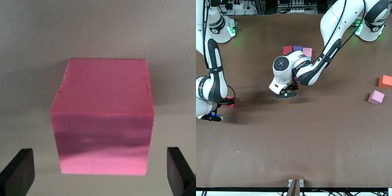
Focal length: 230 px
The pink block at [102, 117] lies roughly 5 cm from the fingertips.
